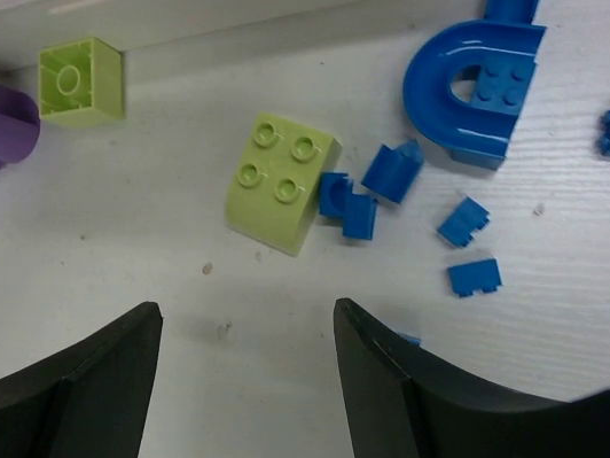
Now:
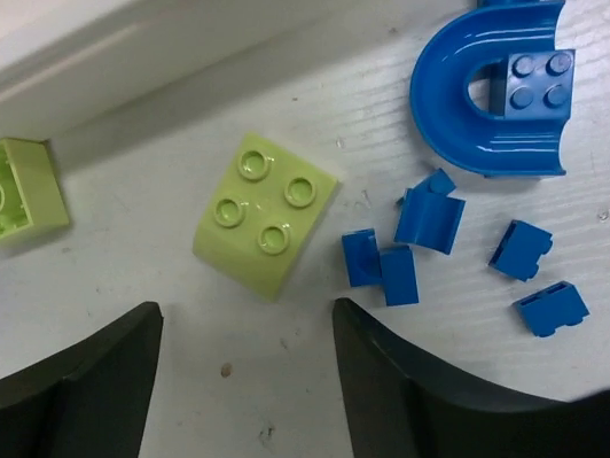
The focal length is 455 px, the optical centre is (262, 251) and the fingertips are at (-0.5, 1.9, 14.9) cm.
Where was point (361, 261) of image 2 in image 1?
[332, 194]
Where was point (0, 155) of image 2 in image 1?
[85, 50]
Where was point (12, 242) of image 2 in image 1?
[73, 124]
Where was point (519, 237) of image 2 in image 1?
[465, 211]
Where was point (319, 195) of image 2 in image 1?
[319, 152]
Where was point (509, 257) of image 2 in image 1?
[452, 226]
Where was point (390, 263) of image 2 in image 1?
[354, 203]
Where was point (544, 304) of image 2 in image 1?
[468, 270]
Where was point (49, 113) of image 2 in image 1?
[131, 25]
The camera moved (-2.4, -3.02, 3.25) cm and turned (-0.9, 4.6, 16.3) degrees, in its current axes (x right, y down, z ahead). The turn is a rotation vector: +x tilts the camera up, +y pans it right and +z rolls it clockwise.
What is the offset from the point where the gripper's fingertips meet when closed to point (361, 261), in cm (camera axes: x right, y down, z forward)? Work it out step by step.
Same point in image 1: (332, 194)
Lens distortion: small
Corrected for the turn = (332, 194) rotated by (0.9, -4.6, -16.3) degrees = (276, 175)
Disparity in y = 175 - 261 = -86 px
Pixels from centre = 175 - 251 = -76 px
Depth = (focal length * move down - pixels from centre * move ahead) / disparity = (455 * (-3.02) - (-76) * 3.25) / (-86) = (-1374.1 - (-247)) / (-86) = -1127.1 / (-86) = 13.1 cm
Right of the camera = (x - centre x) * depth / focal length = (361 - 262) * 13.1 / 455 = 2.9 cm
Down from the camera = (y - centre y) * depth / focal length = (261 - 251) * 13.1 / 455 = 0.3 cm
Offset = (right, down, depth) - fingertips = (2.9, 0.3, 13.1) - (-0.5, 1.9, 14.9) = (3.4, -1.6, -1.8) cm
Is that point where the fingertips would close? no
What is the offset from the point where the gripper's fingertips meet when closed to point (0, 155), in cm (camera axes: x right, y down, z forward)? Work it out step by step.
Same point in image 1: (85, 50)
Lens distortion: small
Corrected for the turn = (85, 50) rotated by (0.9, -4.6, -16.3) degrees = (-13, 99)
Disparity in y = 99 - 155 = -56 px
Pixels from centre = 99 - 251 = -152 px
Depth = (focal length * move down - pixels from centre * move ahead) / disparity = (455 * (-3.02) - (-152) * 3.25) / (-56) = (-1374.1 - (-494)) / (-56) = -880.1 / (-56) = 15.7 cm
Right of the camera = (x - centre x) * depth / focal length = (0 - 262) * 15.7 / 455 = -9.0 cm
Down from the camera = (y - centre y) * depth / focal length = (155 - 251) * 15.7 / 455 = -3.3 cm
Offset = (right, down, depth) - fingertips = (-9.0, -3.3, 15.7) - (-0.5, 1.9, 14.9) = (-8.5, -5.2, 0.8) cm
Is that point where the fingertips would close? no
